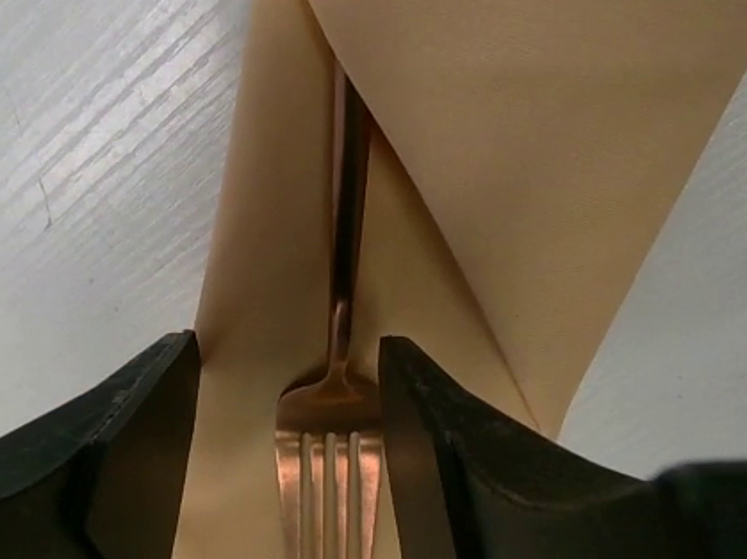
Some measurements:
To line the gripper up with the fork, it needs to move 1.0 centimeters right.
The camera is separated from the fork by 16.2 centimeters.
